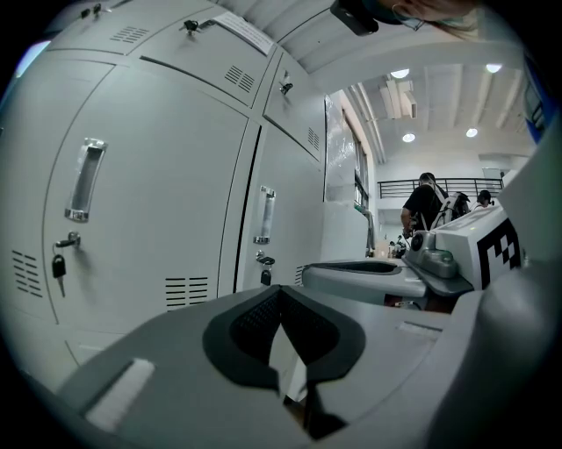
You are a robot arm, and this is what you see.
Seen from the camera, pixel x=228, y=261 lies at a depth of 0.223 m.
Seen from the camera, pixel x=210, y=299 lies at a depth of 0.197 m.
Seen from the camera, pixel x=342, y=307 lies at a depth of 0.065 m.
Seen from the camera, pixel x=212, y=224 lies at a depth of 0.202 m.
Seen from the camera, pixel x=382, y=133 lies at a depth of 3.899 m.
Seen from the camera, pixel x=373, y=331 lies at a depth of 0.042 m.
